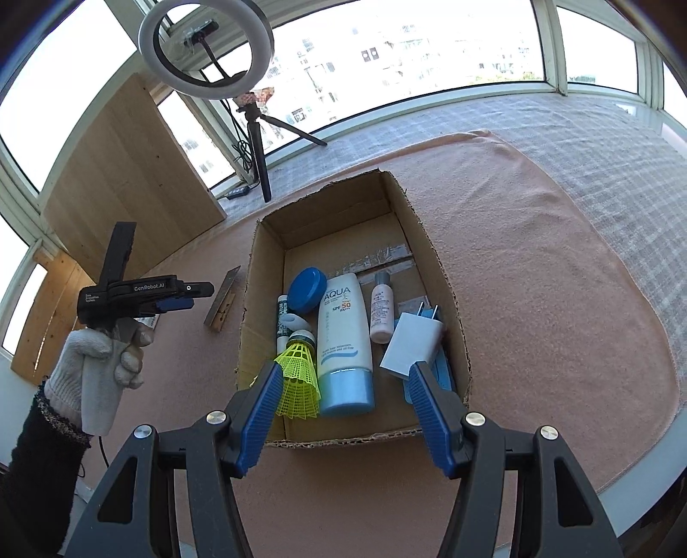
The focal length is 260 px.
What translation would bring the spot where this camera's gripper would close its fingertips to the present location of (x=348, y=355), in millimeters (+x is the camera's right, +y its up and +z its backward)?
(1, -7, -69)

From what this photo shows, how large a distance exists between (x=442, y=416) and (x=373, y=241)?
24.5cm

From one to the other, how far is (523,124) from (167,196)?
73.9 centimetres

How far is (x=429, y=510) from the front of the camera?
0.146m

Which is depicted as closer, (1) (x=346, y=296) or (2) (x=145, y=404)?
(1) (x=346, y=296)

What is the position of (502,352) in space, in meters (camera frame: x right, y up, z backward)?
(0.131, -0.046, -0.190)

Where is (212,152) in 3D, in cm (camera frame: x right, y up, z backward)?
(-32.4, 35.4, -51.8)

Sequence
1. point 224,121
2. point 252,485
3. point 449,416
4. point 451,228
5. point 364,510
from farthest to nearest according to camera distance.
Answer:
point 224,121
point 451,228
point 252,485
point 364,510
point 449,416

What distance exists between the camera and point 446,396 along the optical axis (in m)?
0.086

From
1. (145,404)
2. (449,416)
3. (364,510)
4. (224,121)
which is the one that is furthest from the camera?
(224,121)

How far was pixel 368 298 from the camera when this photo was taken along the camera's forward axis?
0.262 meters

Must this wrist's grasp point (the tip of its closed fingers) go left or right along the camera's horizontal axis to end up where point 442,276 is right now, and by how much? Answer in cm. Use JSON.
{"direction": "right", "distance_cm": 6.8}

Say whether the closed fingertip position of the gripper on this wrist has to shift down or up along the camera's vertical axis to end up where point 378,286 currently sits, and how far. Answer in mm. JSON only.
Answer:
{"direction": "up", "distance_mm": 46}

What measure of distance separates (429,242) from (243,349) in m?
0.175

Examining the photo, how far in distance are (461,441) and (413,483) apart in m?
0.140

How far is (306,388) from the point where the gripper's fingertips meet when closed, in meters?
0.071

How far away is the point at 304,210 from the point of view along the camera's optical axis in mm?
306

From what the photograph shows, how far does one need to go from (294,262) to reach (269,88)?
34.6 centimetres

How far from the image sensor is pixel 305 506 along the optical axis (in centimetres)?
17.7

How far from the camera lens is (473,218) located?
0.269m

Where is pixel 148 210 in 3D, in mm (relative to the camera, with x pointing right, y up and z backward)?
(-441, 195, -452)

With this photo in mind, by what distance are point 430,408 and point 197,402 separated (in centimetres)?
30.6

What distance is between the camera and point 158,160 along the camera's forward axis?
383mm

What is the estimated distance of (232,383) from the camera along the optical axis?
0.275m

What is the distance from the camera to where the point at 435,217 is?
291 mm

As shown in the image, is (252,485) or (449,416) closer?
(449,416)
